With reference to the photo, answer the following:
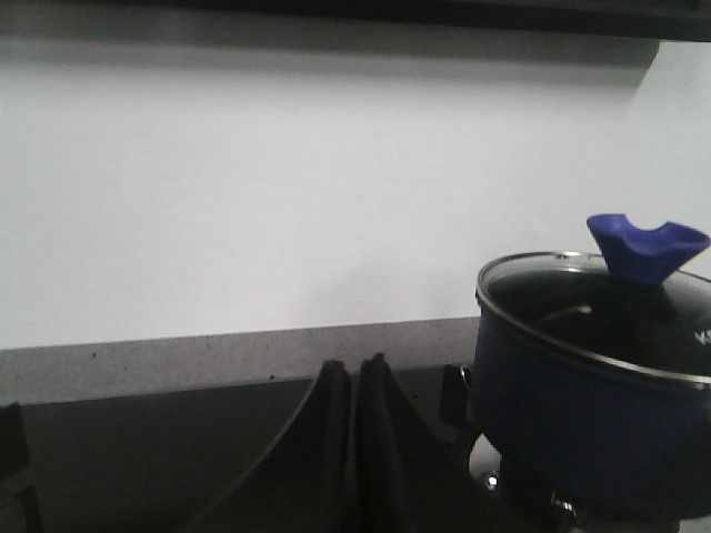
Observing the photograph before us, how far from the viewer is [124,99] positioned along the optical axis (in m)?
0.450

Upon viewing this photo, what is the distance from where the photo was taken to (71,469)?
1.238 feet

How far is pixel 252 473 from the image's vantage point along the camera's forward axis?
0.201ft

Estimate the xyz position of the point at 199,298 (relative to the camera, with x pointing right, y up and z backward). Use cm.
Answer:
(-15.2, -5.2, -53.4)

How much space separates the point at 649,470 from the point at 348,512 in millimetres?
180

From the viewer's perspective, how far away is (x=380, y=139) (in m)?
0.521

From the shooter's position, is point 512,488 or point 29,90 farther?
point 29,90

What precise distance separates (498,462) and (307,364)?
0.646 ft

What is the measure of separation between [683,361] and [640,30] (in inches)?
13.75

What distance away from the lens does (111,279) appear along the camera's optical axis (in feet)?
1.655

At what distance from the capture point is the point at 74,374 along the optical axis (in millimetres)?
478

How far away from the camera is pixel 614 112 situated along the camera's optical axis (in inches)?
22.70

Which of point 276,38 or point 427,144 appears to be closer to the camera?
point 276,38

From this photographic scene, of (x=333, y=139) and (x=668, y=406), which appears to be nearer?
(x=668, y=406)

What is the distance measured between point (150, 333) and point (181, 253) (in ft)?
0.295

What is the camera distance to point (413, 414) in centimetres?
7.7

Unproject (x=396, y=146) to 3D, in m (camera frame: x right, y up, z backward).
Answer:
(0.038, 0.095, -0.527)

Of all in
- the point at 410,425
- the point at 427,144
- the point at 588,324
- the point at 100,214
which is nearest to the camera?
the point at 410,425

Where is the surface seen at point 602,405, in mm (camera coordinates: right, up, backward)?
(115, -75, -258)

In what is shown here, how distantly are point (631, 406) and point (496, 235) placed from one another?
353mm

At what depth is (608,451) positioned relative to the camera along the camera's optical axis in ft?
0.865

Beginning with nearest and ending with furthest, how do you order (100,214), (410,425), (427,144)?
(410,425) → (100,214) → (427,144)

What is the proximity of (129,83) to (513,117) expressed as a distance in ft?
1.167
